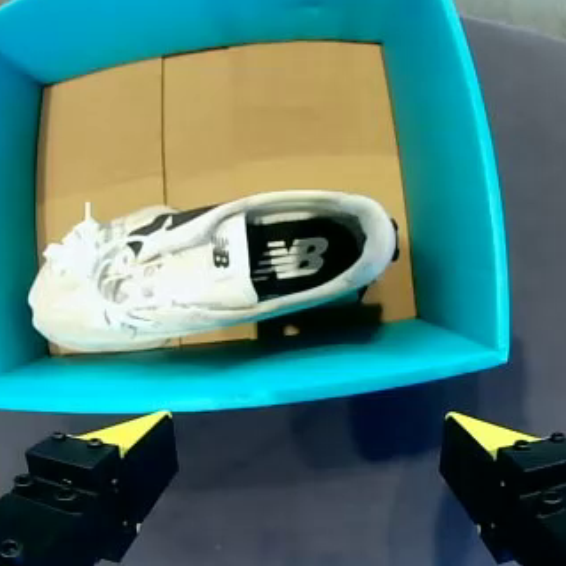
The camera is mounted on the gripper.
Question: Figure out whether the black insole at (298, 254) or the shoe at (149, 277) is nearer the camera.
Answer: the shoe

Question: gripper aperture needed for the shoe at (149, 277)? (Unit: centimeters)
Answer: 7 centimeters

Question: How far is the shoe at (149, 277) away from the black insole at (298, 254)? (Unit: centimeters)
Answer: 11 centimeters

